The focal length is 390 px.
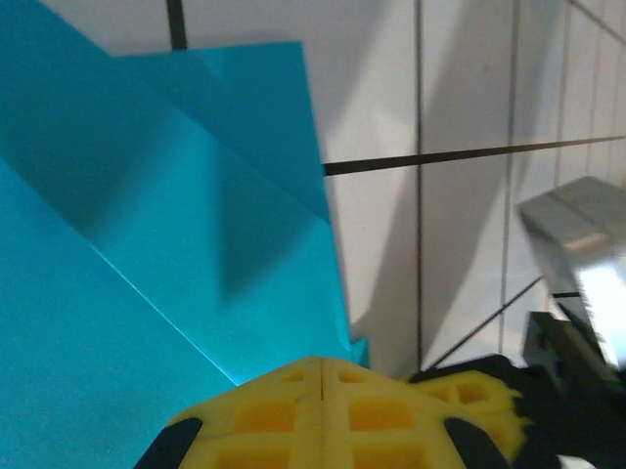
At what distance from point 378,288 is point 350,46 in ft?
0.283

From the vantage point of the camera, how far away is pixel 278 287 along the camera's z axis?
109 millimetres

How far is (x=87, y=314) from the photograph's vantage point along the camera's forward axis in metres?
0.079

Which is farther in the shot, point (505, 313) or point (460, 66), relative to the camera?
point (505, 313)

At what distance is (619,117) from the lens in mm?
444

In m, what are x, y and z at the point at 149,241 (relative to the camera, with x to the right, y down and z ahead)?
(-0.035, 0.001, 0.083)

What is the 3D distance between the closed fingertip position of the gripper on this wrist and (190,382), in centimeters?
3.1

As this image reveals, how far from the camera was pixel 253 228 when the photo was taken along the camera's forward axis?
0.101 meters

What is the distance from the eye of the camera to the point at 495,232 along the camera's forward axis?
22.5 centimetres

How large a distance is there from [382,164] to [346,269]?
0.041m

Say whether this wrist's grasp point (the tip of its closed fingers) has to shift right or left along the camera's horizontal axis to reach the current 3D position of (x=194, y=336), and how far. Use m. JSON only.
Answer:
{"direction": "left", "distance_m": 0.030}

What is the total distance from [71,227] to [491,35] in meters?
0.206

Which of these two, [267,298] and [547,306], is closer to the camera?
[267,298]

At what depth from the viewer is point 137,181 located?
0.081 metres

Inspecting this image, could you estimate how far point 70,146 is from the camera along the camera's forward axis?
72 millimetres

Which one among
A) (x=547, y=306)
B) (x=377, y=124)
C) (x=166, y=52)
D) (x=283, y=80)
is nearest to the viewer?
(x=166, y=52)

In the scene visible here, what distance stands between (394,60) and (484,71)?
79mm

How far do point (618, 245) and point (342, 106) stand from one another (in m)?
0.083

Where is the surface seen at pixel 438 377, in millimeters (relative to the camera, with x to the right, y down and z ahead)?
(49, 54, 147)

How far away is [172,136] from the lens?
84 millimetres

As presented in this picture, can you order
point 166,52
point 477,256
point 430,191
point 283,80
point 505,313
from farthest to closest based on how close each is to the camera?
point 505,313 → point 477,256 → point 430,191 → point 283,80 → point 166,52

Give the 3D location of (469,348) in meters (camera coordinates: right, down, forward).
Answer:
(0.090, 0.063, 0.218)

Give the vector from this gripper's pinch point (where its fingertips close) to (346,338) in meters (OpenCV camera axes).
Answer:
(0.011, 0.001, 0.040)

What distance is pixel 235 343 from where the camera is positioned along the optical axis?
10.1 cm

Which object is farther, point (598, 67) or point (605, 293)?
point (598, 67)

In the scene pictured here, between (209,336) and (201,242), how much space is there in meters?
0.024

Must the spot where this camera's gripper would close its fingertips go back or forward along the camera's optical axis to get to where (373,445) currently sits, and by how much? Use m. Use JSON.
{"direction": "back", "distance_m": 0.035}
